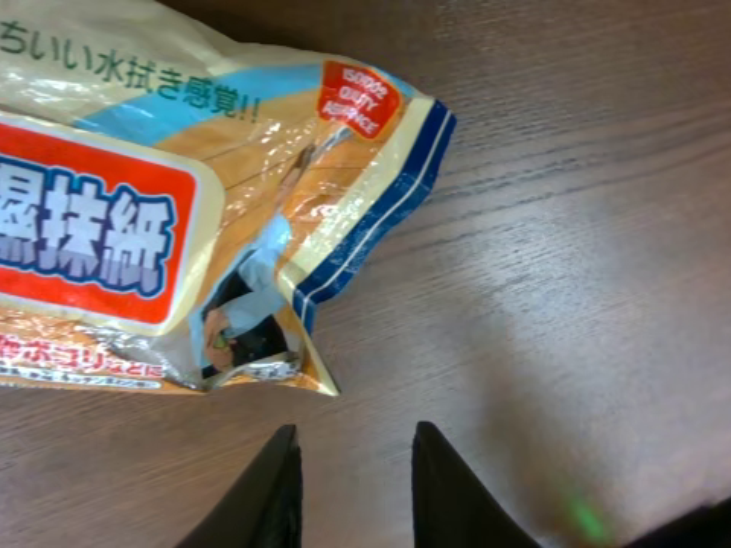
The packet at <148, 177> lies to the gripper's left.
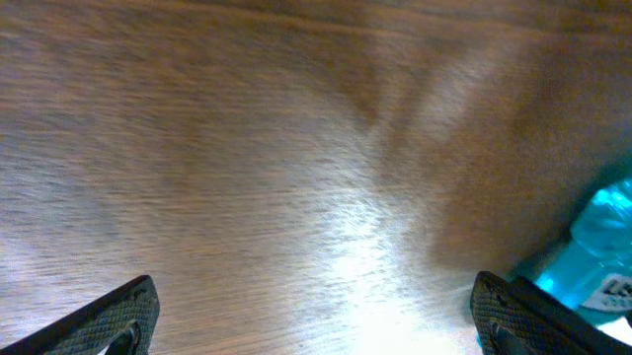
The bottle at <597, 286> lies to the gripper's right.
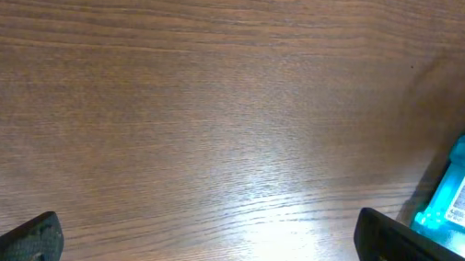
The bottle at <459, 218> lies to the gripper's right.
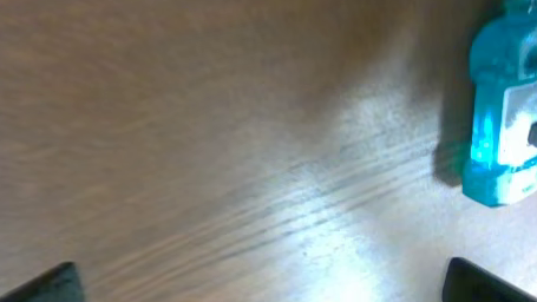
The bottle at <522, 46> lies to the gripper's right.
